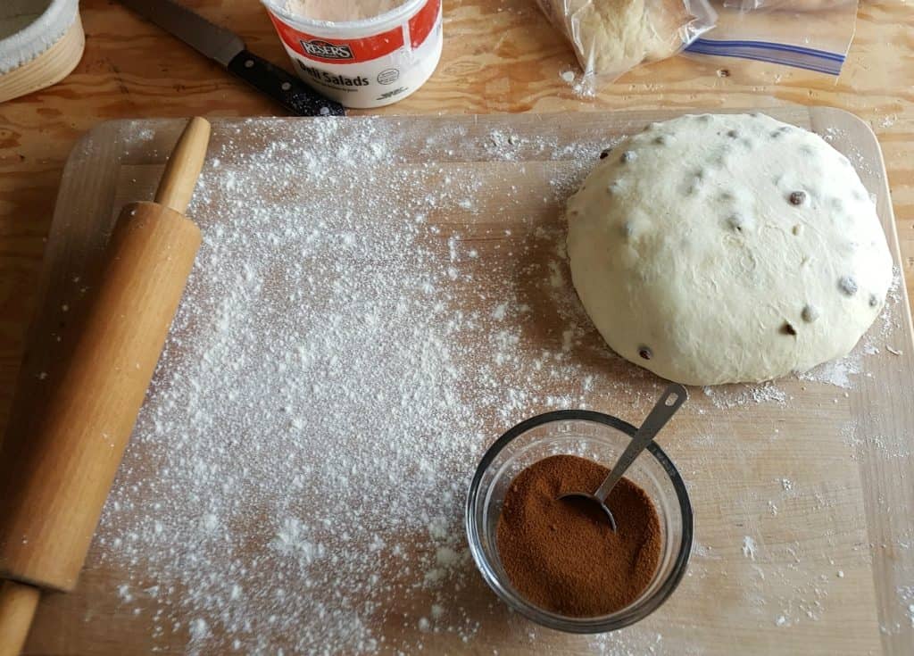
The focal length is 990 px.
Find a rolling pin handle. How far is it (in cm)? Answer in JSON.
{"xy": [184, 166], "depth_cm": 70.2}
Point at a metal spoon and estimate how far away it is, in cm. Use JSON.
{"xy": [635, 447], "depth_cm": 58.1}
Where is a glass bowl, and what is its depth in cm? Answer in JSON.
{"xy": [605, 452], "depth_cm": 65.0}
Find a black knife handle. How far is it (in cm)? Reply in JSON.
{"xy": [282, 86], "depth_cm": 78.3}
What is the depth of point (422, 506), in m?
0.658
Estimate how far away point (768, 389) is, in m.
0.678
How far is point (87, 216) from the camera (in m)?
0.738
